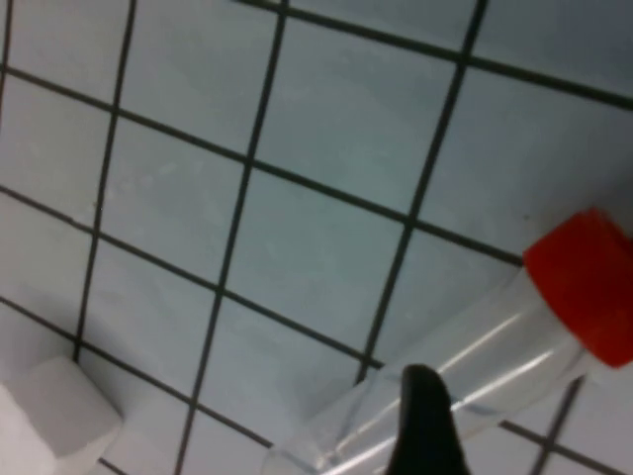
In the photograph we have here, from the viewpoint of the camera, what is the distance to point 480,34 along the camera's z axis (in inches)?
6.51

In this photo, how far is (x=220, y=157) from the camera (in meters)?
0.21

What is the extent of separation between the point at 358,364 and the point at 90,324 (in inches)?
4.42

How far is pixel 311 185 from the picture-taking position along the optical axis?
0.637 feet

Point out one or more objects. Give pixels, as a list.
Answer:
- smooth red cap (585, 283)
- test tube (499, 362)

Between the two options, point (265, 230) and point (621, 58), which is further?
point (265, 230)

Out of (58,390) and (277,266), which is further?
(58,390)

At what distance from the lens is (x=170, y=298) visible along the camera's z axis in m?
0.22

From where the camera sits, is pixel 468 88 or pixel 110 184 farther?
pixel 110 184

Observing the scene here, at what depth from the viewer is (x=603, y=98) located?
15.5 cm

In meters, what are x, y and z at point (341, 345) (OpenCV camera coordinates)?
(0.011, 0.034, 0.200)

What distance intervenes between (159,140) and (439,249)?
10.5 cm

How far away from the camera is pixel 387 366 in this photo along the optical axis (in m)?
0.19

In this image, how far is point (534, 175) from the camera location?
0.16 metres

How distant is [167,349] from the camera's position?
22.4 cm

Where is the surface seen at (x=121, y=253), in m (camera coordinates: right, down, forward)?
(-0.071, 0.004, 0.228)

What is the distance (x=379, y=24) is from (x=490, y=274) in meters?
0.08

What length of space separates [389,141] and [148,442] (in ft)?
0.52
